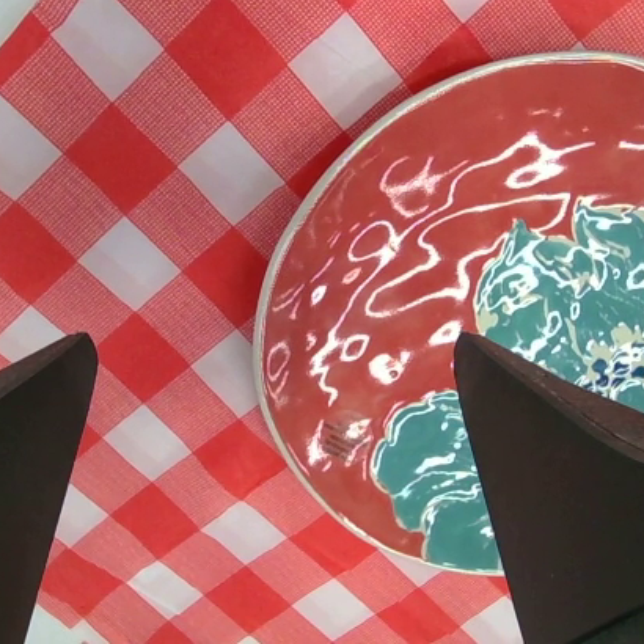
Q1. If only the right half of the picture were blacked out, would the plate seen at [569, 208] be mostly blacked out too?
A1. yes

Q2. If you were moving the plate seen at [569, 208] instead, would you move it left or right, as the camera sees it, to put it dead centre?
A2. left

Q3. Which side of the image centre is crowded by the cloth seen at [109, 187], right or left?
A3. left

